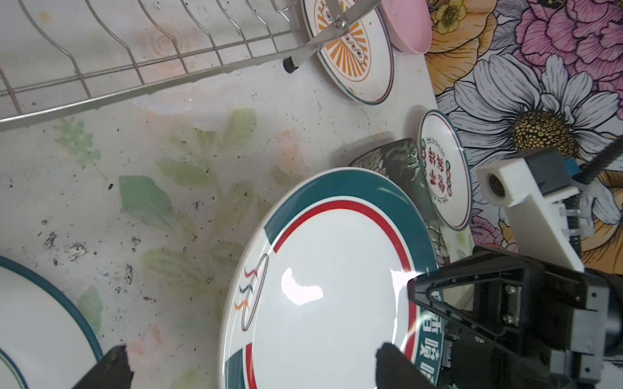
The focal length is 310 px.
Operator: If you measured from the camera, would the spot at [346, 158] or the spot at [443, 316] be closer?
Robot: the spot at [443, 316]
Operator: What's the camera depth reading for the spot at [359, 123]?
Robot: 45.1 centimetres
Operator: How far off is the spot at [487, 5] from whoever took this picture?
Robot: 67.3 centimetres
Operator: What's the range from the camera to the spot at [509, 213]?
Robot: 28.4 centimetres
Operator: Is the spot at [84, 118] further away from the camera than the spot at [420, 75]?
Robot: no
